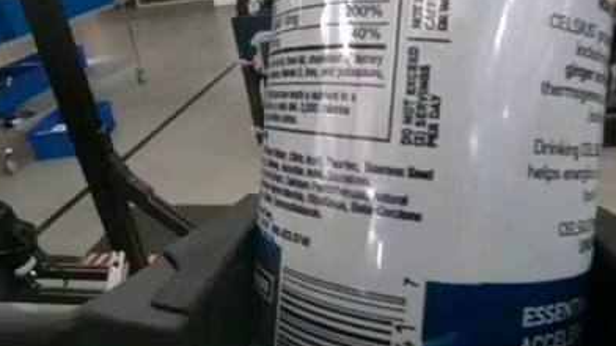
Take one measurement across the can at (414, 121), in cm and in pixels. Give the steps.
Actual size ~ 5.0 cm
Endpoints: (265, 109), (601, 138)
Size in the image = sqrt((601 - 265)**2 + (138 - 109)**2) = 337 px
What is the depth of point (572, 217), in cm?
6.9
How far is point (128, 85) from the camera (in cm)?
464.8
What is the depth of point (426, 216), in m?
0.064
